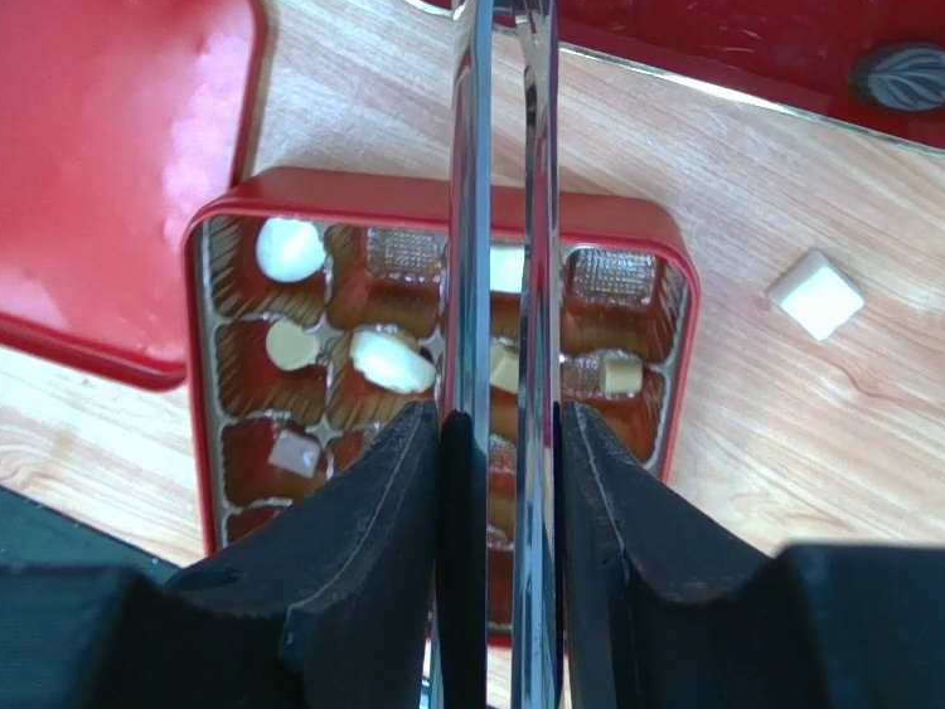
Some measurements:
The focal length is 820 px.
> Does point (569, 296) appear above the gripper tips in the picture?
yes
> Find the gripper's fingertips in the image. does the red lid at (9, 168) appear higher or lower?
higher
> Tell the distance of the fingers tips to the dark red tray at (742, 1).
8.4 in
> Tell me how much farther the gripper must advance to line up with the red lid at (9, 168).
7.3 in
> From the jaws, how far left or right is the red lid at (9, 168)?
8.1 in to the left
